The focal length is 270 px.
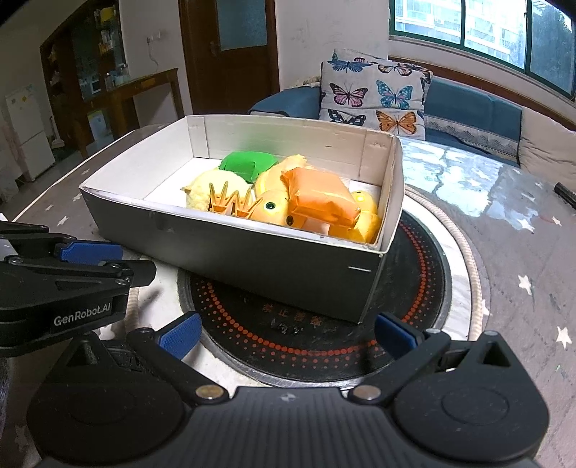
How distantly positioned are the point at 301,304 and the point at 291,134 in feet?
0.70

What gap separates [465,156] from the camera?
0.39 metres

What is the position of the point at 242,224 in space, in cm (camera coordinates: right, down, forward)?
(-2.6, -1.5, 15.3)

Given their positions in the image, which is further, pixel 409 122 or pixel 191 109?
pixel 191 109

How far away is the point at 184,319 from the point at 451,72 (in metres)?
2.31

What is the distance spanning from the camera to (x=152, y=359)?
69mm

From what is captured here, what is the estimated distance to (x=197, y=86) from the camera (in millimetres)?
2018

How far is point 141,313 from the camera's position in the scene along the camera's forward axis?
19.0 cm

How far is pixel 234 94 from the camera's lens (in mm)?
2168

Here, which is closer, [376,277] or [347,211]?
[376,277]

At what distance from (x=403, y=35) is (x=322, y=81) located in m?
1.19

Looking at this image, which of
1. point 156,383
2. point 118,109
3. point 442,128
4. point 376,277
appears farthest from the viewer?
point 118,109

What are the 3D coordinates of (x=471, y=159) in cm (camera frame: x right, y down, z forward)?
(33.8, -16.5, 38.7)

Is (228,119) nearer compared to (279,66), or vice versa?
(228,119)

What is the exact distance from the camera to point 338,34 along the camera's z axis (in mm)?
1409

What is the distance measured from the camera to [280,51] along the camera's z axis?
63.50 inches

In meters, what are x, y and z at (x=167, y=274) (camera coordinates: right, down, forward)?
(-0.107, 0.023, 0.222)

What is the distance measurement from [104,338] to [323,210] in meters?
0.20

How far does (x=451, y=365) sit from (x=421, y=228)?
203 millimetres

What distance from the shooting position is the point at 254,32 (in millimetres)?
1751

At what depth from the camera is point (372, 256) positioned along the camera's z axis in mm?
135

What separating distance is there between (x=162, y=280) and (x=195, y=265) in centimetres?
4.1

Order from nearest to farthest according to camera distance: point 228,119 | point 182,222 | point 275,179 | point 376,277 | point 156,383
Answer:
point 156,383 → point 376,277 → point 182,222 → point 275,179 → point 228,119
